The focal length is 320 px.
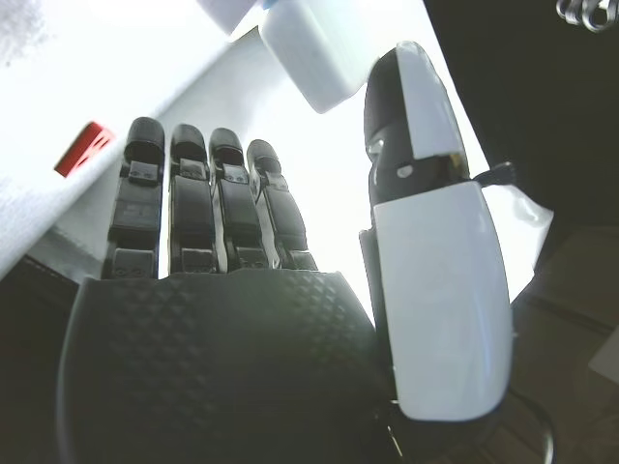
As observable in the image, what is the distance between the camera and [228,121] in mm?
478
